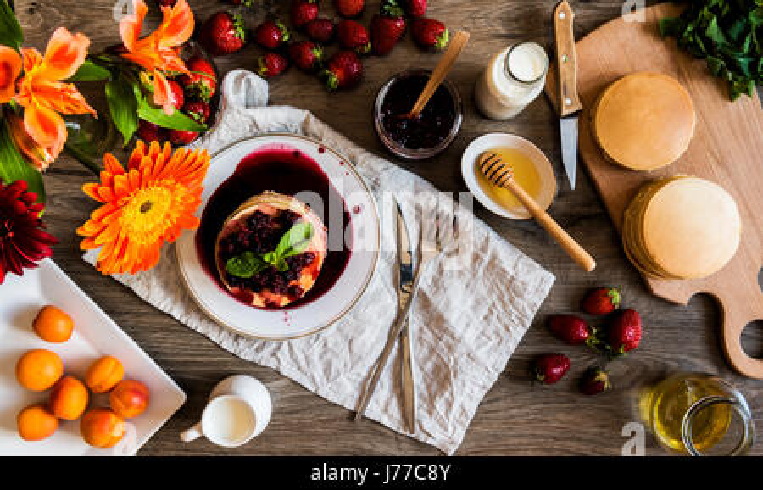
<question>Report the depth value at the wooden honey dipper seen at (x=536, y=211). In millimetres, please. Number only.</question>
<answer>656</answer>
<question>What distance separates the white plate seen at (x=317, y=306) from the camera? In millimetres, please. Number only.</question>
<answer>664</answer>
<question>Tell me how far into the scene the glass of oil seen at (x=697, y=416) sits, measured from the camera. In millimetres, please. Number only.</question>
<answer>683</answer>
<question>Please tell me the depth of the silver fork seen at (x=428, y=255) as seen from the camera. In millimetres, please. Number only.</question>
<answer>678</answer>
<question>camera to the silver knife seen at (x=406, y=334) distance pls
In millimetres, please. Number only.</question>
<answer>680</answer>
